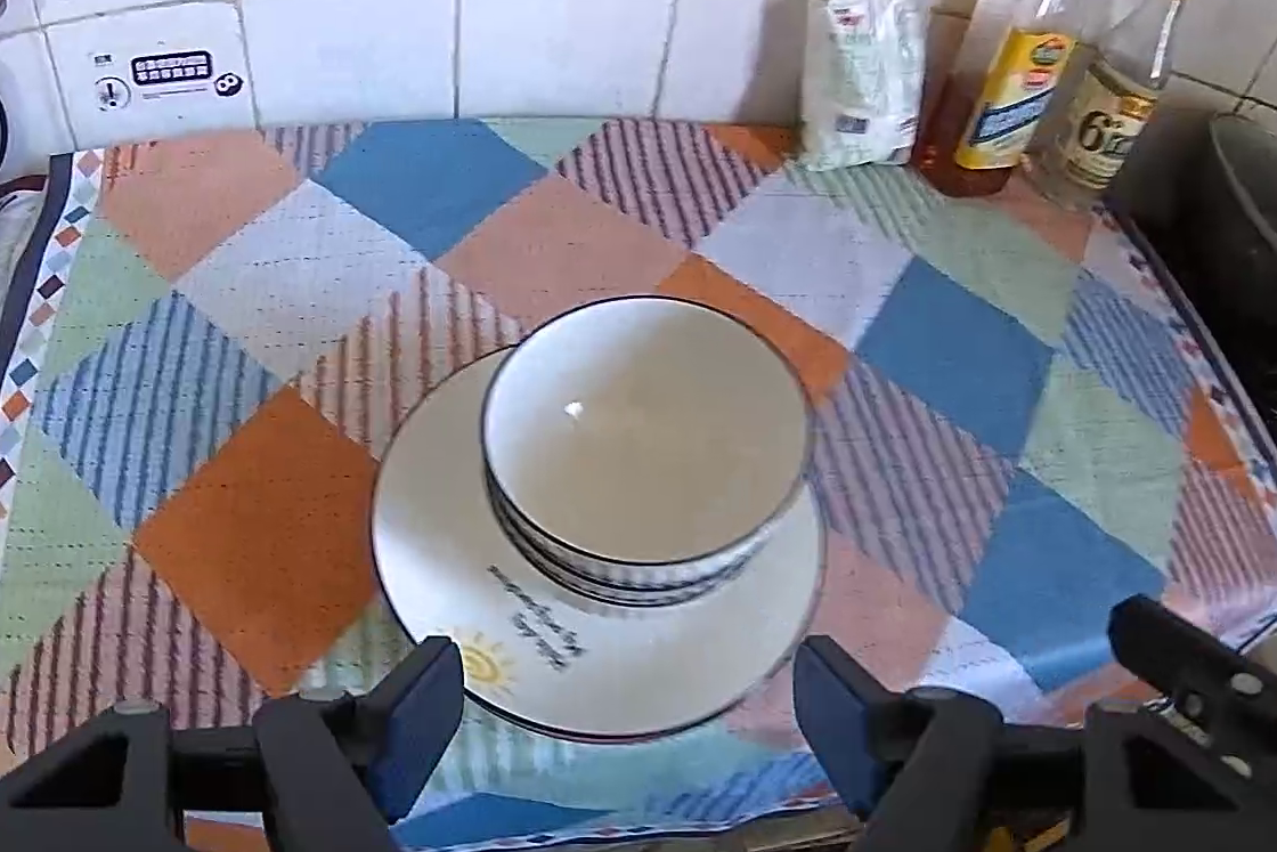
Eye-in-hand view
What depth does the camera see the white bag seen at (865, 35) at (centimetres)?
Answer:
53 centimetres
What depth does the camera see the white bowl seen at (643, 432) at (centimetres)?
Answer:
31 centimetres
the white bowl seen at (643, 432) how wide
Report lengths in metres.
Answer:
0.12 metres
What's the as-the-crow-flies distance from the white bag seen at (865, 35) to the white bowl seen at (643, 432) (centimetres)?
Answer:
40 centimetres
